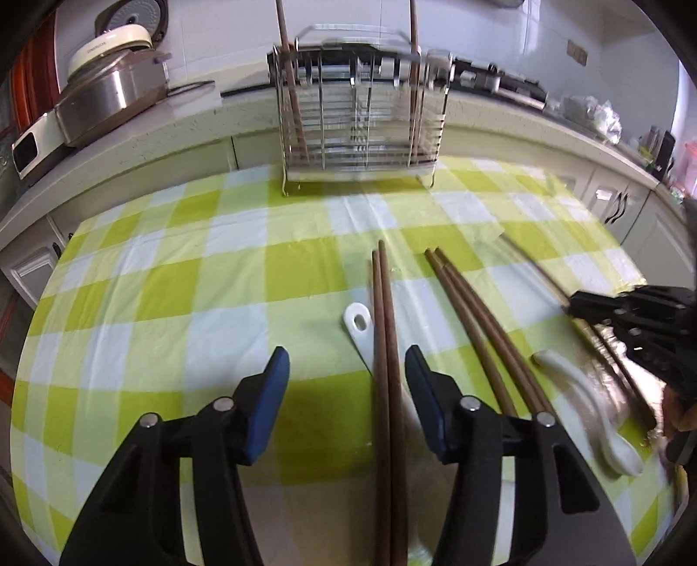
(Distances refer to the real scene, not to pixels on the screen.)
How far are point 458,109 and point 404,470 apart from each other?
36.8 centimetres

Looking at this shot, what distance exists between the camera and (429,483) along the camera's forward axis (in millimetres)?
104

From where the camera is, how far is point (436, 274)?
19.2 centimetres

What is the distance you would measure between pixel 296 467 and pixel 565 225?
373 millimetres

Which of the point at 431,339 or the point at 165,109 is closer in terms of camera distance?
the point at 431,339

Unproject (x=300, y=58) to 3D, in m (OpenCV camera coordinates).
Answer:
(-0.037, -0.178, 0.152)

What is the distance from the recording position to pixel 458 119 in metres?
0.276

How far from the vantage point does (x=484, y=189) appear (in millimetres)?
285

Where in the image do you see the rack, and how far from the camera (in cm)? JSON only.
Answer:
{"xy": [361, 126], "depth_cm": 20.9}

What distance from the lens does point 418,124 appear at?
0.220 meters

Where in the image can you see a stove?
(500, 82)

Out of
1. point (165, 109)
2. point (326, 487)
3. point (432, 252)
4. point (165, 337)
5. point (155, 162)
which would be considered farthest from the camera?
point (165, 109)

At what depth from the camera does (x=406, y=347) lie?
0.155 metres

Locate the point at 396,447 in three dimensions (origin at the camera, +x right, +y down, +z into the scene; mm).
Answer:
(24, 79, 113)

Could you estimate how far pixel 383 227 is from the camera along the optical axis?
22.6 centimetres

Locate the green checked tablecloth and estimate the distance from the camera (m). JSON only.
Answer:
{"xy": [174, 283], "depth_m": 0.184}

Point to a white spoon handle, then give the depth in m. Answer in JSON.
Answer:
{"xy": [357, 325], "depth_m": 0.161}

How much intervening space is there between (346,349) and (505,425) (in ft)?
0.333

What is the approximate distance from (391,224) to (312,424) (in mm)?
172

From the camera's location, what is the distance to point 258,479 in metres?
0.104

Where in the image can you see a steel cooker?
[109, 91]

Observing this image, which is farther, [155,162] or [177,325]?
[155,162]
